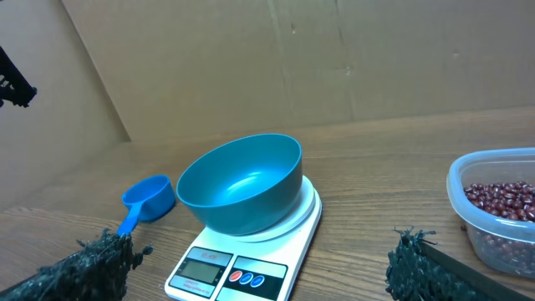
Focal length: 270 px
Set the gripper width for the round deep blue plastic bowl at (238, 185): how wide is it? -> Approximately 13.7 cm.
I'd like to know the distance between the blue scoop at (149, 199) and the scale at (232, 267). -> Approximately 22.5 cm.
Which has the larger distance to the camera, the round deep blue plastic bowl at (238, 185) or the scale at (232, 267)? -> The round deep blue plastic bowl.
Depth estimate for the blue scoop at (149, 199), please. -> Approximately 46.0 cm.
